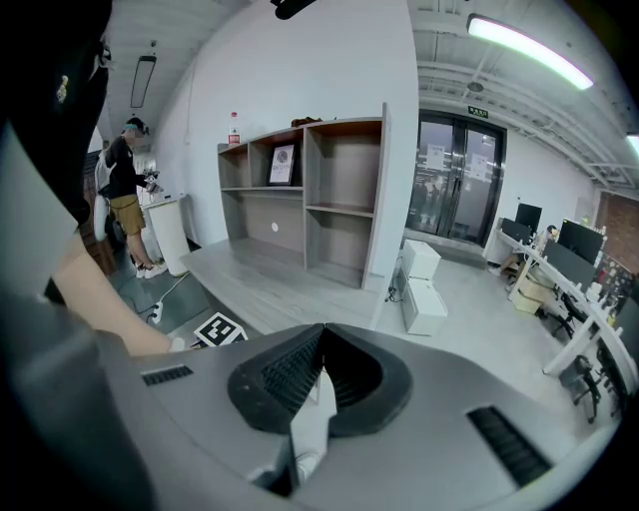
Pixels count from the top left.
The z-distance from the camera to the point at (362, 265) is 26 in.
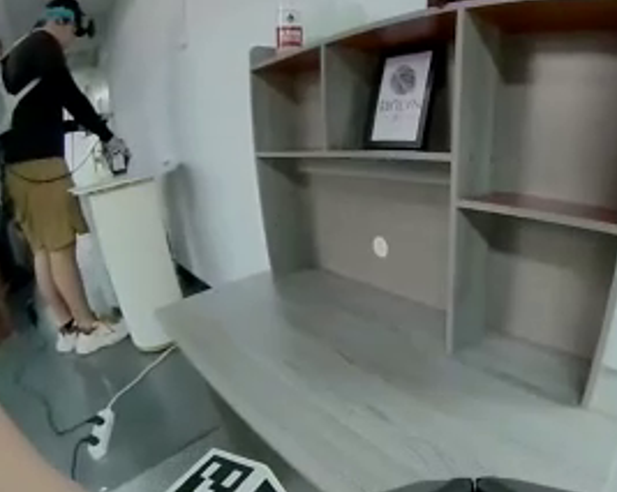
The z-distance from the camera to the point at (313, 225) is 42 in.
